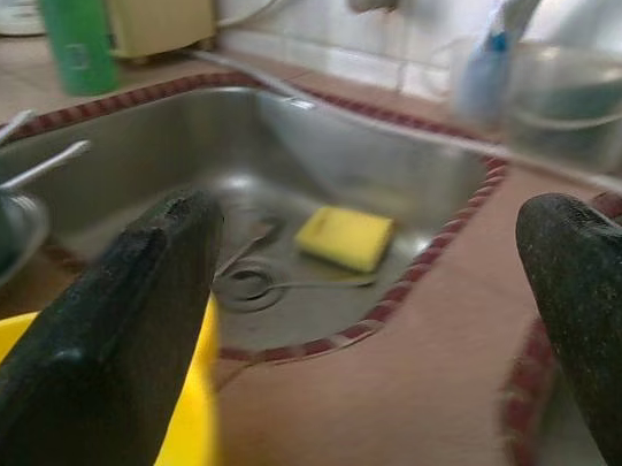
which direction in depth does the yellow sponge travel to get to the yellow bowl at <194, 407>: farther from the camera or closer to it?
Closer
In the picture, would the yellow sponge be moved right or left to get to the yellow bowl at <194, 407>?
Left
